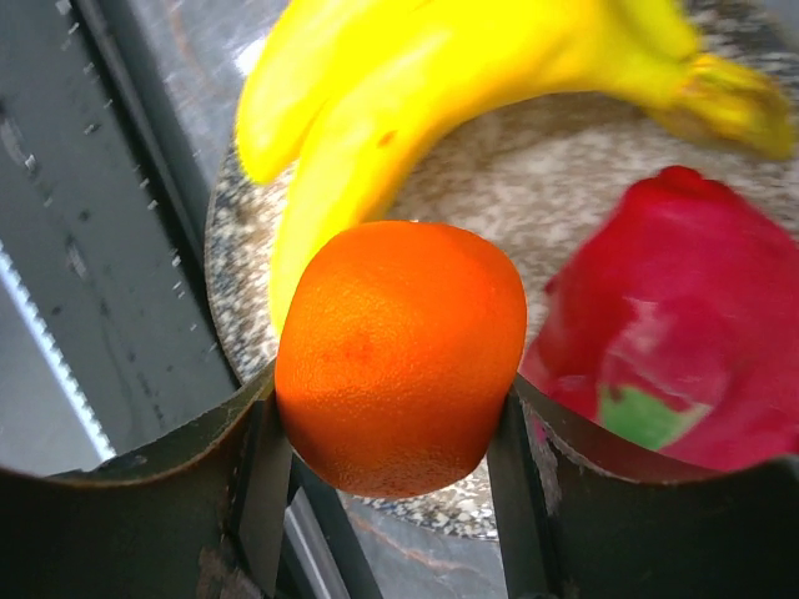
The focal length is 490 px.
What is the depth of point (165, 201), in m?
0.266
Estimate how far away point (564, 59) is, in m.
0.134
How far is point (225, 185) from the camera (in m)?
0.227
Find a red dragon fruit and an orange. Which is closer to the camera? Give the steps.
Red dragon fruit: at (674, 338), depth ≈ 12.9 cm
Orange: at (400, 325), depth ≈ 10.5 cm
Compare the depths: 10.5 < 12.9
Closer: orange
